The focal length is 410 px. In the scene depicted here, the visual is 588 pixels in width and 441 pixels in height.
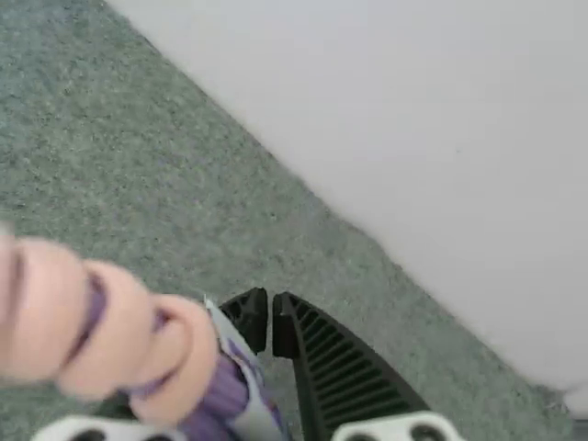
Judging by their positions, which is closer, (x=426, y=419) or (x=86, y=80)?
(x=426, y=419)

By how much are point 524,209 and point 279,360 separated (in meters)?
0.245

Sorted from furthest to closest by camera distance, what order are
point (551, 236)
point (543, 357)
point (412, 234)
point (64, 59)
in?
point (543, 357) → point (412, 234) → point (551, 236) → point (64, 59)

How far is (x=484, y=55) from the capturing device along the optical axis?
295mm

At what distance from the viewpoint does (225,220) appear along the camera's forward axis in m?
0.341

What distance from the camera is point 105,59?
340 millimetres

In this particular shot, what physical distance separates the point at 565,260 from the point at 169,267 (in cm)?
34.8

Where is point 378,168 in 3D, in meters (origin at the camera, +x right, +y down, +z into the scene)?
(0.071, -0.049, 0.386)

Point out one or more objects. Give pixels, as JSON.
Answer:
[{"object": "charm", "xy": [225, 390]}]

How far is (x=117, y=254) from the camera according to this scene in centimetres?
27.7

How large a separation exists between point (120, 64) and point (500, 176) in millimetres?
332

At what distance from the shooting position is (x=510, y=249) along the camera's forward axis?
1.294 ft

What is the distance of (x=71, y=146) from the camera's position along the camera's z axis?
0.291 m

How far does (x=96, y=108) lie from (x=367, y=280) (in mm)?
277

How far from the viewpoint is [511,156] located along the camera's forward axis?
1.103 feet

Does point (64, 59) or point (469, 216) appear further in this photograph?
point (469, 216)

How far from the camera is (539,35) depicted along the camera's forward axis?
0.276 m

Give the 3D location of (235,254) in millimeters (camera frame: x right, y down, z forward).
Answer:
(-54, 26, 332)
